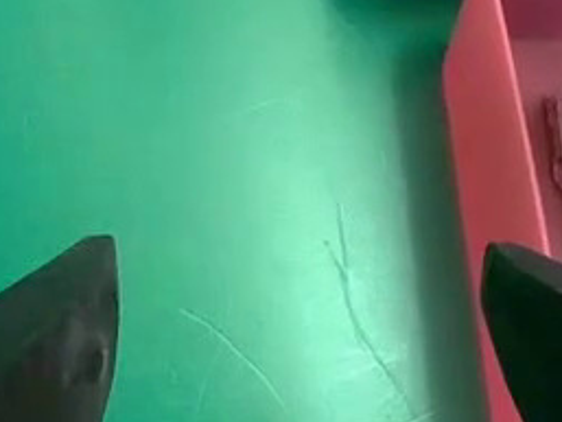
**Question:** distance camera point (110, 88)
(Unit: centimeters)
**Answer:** Approximately 26.7 cm

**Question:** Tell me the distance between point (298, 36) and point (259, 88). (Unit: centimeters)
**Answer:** Approximately 2.9 cm

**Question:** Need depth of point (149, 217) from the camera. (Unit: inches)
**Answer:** Approximately 10.0 in

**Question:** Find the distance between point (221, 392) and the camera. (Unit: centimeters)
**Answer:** Approximately 23.7 cm

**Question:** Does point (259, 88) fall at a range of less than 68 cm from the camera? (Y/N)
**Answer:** Y

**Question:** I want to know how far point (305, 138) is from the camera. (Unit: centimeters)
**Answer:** Approximately 26.8 cm

